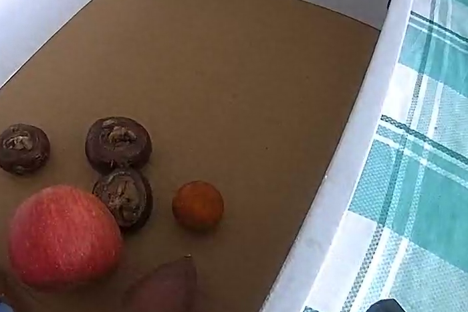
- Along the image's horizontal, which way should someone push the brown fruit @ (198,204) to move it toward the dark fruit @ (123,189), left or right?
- Left
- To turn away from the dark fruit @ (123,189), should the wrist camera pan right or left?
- Right
